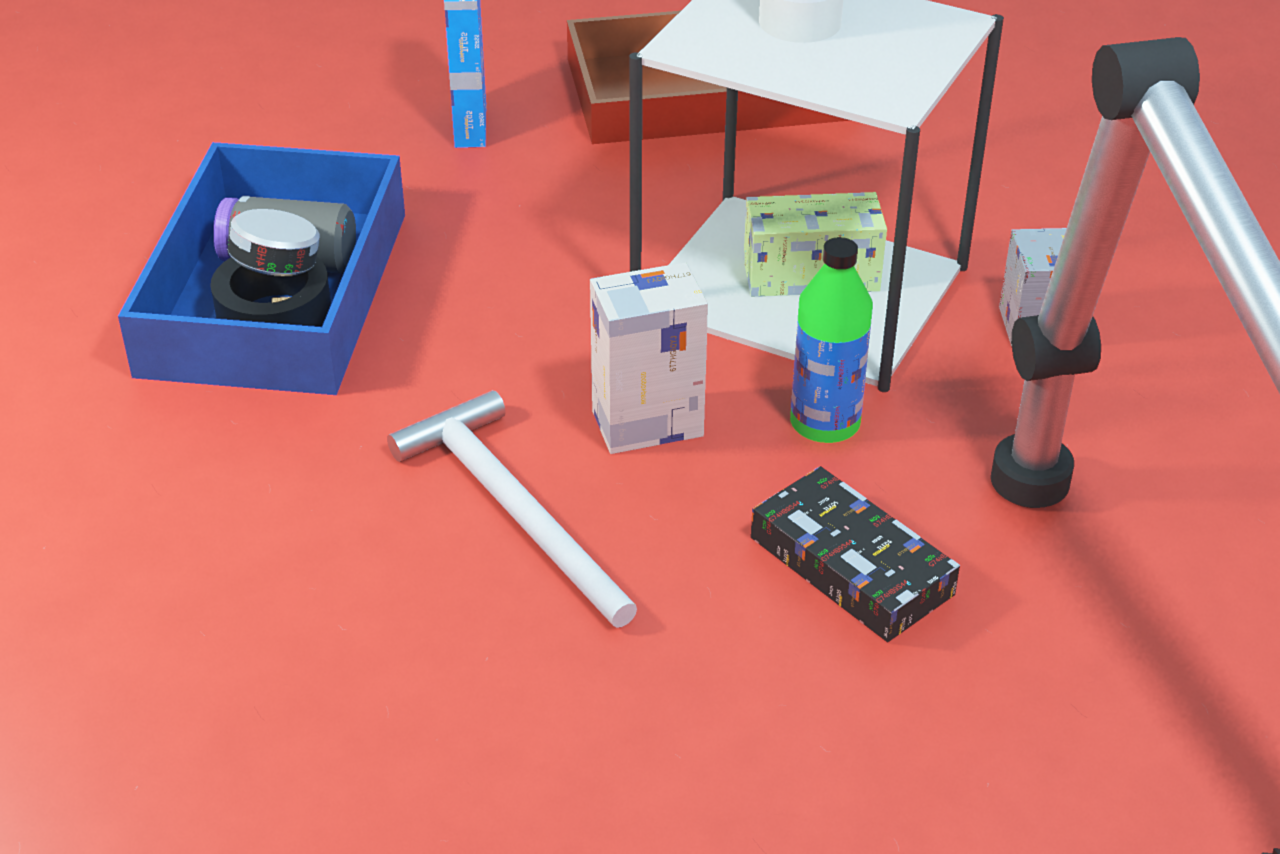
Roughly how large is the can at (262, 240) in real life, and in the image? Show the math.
Physical span ≈ 8.3 cm
Edges: (229, 235), (317, 249)
Span in pixels = √((317 − 229)² + (249 − 235)²) = 89 px
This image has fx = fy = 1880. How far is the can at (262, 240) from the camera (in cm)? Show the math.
Distance from the camera = focal length × physical span / span in pixels = 1880 × 8.3 / 89 = 175.3 cm
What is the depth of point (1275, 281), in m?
1.26
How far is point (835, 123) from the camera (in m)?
2.15
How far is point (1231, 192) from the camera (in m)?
1.29
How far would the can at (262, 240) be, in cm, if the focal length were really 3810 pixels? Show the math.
Distance from the camera = focal length × physical span / span in pixels = 3810 × 8.3 / 89 = 355.3 cm
